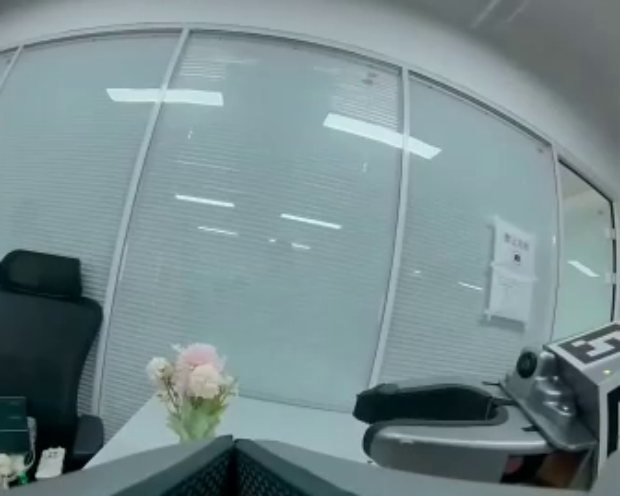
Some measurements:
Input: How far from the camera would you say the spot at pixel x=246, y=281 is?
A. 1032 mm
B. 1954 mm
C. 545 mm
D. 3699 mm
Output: A.
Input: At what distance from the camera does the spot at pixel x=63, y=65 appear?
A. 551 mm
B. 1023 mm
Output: B.
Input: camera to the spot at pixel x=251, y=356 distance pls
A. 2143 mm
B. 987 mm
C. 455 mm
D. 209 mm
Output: B.
